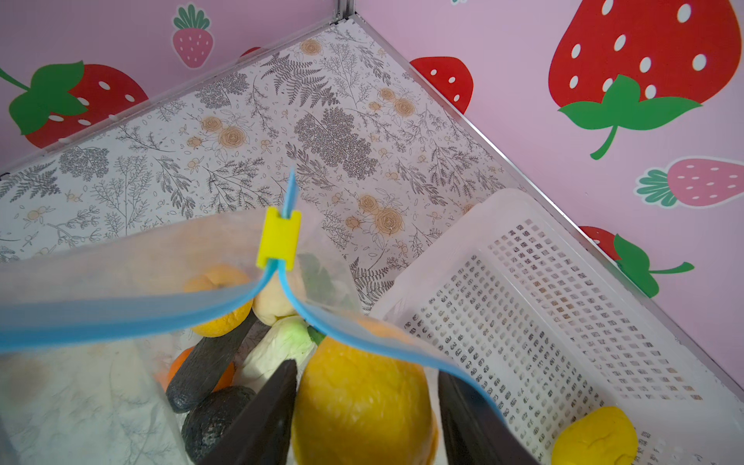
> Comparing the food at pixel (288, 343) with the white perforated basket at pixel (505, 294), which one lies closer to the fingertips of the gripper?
the food
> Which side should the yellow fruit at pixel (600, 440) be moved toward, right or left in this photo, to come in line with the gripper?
left
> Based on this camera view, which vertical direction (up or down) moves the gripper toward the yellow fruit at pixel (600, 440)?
down
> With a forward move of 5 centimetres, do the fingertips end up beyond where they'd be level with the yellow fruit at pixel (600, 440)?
no
